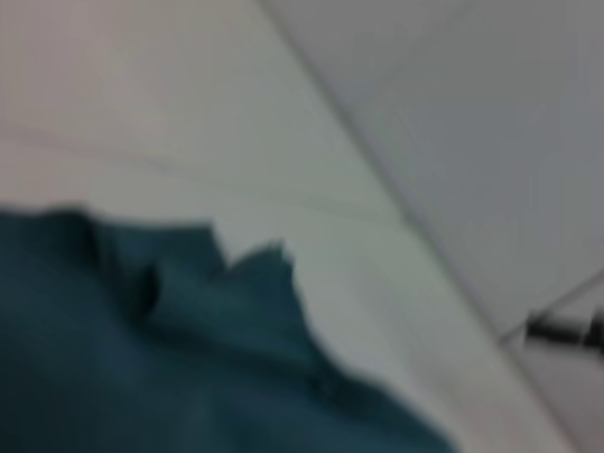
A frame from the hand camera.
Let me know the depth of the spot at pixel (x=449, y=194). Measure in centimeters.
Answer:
87.3 centimeters.
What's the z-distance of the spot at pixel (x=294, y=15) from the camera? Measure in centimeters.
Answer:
100.6 centimeters.
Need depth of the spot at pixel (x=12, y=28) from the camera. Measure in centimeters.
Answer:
46.7 centimeters.
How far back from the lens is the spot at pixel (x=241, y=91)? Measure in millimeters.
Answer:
724 millimeters.
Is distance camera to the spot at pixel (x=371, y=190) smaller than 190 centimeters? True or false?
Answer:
True.
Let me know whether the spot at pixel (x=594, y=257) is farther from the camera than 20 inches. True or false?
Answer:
True.
